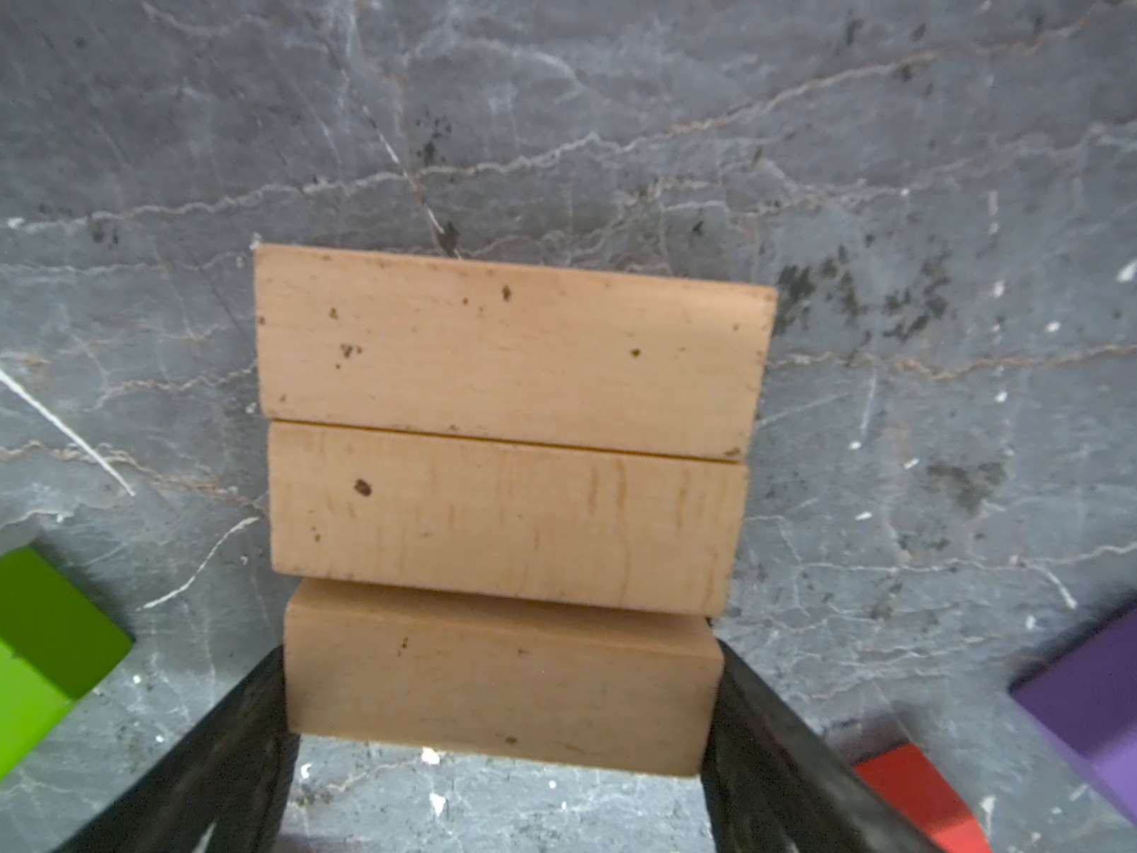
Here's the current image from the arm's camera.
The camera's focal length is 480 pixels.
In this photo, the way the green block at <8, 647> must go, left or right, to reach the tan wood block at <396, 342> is right.
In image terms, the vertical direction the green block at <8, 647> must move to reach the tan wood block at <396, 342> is up.
